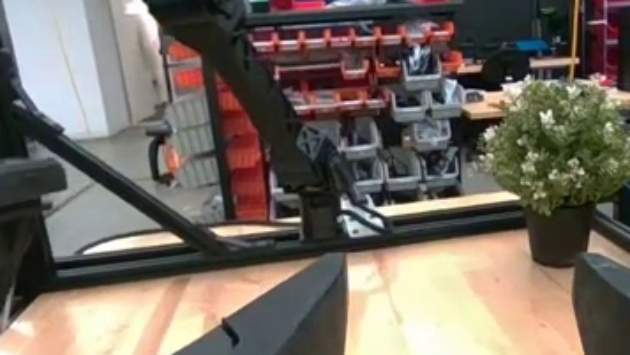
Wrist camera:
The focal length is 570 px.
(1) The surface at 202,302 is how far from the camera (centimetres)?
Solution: 67.1 cm
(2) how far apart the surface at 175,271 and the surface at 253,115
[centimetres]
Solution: 23.6 cm
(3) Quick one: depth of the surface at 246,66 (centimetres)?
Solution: 61.7 cm
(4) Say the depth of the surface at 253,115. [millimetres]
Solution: 671 mm
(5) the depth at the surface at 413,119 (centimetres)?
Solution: 224.7 cm
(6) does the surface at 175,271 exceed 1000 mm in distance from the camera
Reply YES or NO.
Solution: NO
